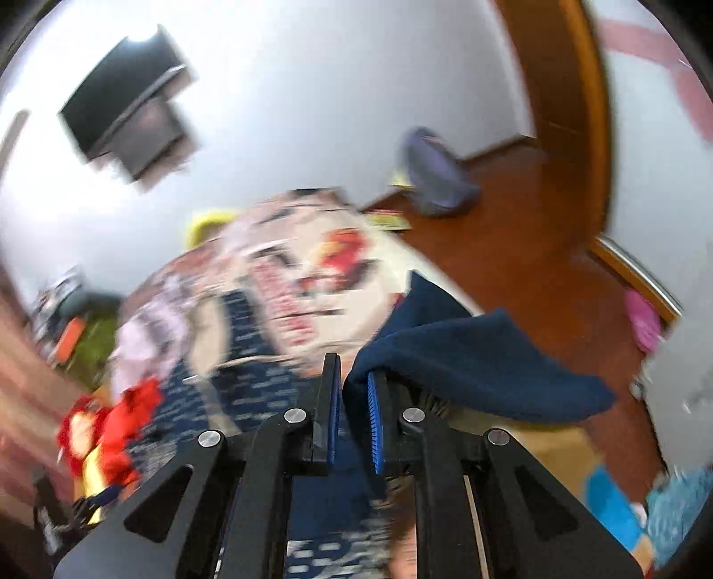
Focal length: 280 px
Q: Find how much deeper point <405, 89> is than point <229, 374> in this image. Give it in inches.
A: It's 30.6 in farther away.
Q: Depth estimate for point <463, 79>, please. Give it in inches.
A: Around 43.4 in.
Q: Say how far point <374, 67> is from point <232, 168>. Give it in inches.
A: ~34.5 in
Q: How far does the camera sit from point <453, 207>? Give it in inches.
A: Close to 46.4 in.
